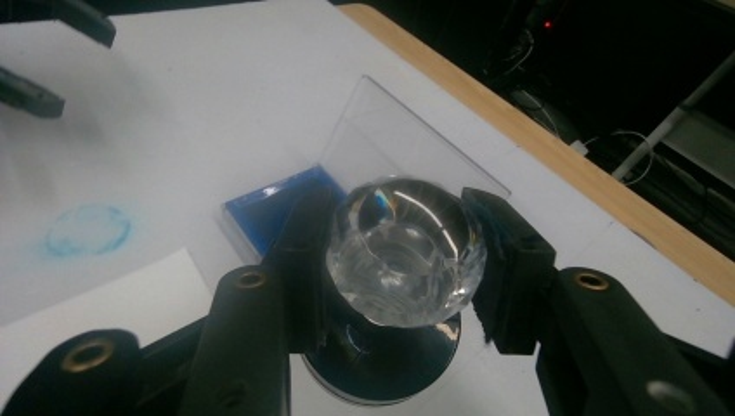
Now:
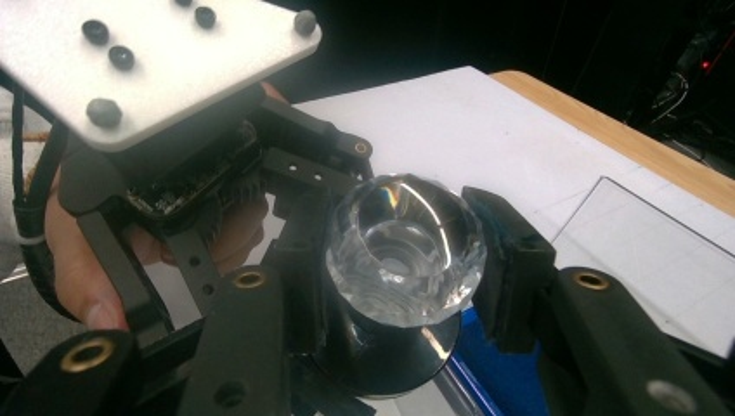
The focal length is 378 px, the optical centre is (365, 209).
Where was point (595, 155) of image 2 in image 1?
[410, 80]
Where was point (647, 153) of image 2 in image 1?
[456, 82]
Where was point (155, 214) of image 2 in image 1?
out of view
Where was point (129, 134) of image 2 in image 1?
out of view
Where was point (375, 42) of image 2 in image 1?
out of view
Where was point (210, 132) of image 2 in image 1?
out of view
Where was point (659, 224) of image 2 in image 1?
[399, 112]
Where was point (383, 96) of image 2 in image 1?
[227, 17]
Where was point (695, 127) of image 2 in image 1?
[539, 79]
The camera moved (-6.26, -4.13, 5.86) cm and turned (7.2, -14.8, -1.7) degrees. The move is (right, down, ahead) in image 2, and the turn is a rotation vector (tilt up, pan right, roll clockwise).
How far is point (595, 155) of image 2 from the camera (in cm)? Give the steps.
Match in image 1: (410, 80)
Lens distortion: small
With the camera's turn undone = (410, 80) rotated by (-7.2, 14.8, 1.7) degrees = (514, 127)
Shift in x = 514 - 595 = -81 px
Pixels from centre = 514 - 365 = 149 px
Depth = (focal length * move right - pixels from centre * move ahead) / shift = (378 * (-6.26) - 149 * 5.86) / (-81) = (-2366.28 - 873.14) / (-81) = -3239.42 / (-81) = 40.0 cm
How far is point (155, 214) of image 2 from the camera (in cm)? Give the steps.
Match in image 1: out of view, so can't triangulate
Depth by eye ≈ 11.5 cm
